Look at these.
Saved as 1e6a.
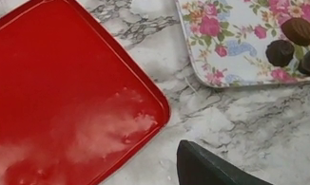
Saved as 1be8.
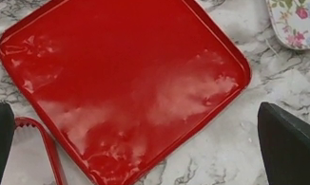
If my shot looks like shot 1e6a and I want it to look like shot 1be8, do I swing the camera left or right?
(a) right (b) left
b
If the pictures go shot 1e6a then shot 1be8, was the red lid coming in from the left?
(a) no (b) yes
b
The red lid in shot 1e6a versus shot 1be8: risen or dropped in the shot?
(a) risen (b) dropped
b
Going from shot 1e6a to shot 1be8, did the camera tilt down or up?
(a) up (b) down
b
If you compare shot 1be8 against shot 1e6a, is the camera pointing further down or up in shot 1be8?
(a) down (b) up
a
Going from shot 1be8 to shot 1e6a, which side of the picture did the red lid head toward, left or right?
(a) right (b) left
b
